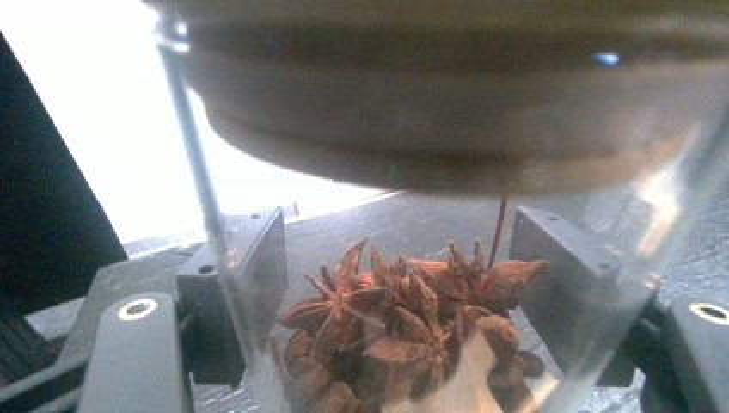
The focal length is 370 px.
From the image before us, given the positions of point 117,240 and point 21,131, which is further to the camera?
point 117,240

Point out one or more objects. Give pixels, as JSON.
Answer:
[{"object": "wooden lid", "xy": [447, 104]}, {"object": "brown star-shaped pods", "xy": [404, 336]}]

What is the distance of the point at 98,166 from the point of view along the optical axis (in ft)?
3.64

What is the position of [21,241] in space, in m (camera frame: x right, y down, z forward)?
(-0.992, 0.102, 1.071)

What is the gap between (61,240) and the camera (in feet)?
3.67

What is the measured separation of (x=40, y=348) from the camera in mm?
1182

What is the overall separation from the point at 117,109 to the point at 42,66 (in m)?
0.18

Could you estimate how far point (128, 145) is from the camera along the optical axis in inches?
44.04

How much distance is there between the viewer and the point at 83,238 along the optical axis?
45.26 inches

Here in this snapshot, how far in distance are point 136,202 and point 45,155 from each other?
0.26m

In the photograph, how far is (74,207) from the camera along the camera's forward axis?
1.11m

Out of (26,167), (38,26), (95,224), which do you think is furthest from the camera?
(95,224)

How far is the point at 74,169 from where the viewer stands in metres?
1.08

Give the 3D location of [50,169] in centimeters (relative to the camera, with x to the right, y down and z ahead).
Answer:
(-88.5, -10.5, 104.4)

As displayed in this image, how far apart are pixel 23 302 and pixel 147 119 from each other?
67.9cm

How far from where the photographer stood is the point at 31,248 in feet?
3.58

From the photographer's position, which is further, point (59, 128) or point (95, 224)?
point (95, 224)

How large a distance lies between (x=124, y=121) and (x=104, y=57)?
0.579 feet
